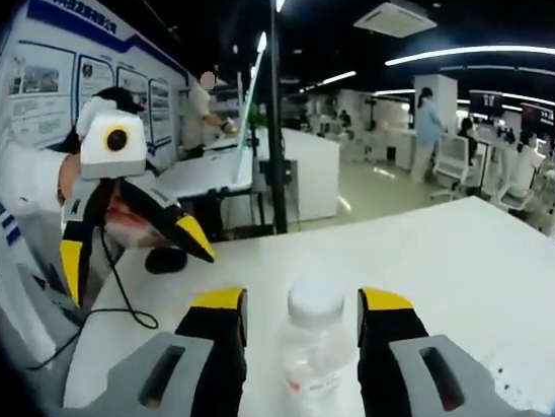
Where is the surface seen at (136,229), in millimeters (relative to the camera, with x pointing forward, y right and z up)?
(211, -167, -28)

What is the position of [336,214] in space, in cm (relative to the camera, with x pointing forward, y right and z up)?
(214.5, 60.7, -6.6)

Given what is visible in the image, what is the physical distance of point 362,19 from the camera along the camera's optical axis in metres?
1.896

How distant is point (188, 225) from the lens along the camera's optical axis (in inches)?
7.17

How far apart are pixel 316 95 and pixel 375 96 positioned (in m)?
1.480

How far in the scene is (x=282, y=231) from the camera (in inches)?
23.19

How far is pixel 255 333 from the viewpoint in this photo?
10.30 inches

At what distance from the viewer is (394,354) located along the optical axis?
0.163 ft

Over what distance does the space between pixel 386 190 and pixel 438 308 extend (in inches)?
110.58

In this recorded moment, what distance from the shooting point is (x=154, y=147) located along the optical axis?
3.010 metres

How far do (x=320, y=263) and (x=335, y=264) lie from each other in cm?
2.9

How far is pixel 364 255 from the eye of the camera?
1.314 ft

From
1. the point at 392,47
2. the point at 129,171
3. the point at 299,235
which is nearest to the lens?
the point at 129,171

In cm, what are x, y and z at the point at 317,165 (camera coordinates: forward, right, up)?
(181.0, 34.6, 36.9)

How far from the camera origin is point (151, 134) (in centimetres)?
286.7

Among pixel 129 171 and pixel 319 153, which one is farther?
pixel 319 153

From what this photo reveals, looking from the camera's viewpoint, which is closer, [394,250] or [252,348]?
[252,348]

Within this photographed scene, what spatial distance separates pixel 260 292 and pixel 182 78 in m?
4.975

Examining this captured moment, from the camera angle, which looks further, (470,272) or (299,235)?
(299,235)

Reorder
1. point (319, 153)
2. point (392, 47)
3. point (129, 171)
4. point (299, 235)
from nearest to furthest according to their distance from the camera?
1. point (129, 171)
2. point (299, 235)
3. point (319, 153)
4. point (392, 47)

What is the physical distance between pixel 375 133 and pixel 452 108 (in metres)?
1.938

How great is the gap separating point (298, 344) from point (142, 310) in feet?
1.010

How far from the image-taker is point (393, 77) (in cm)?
394.6
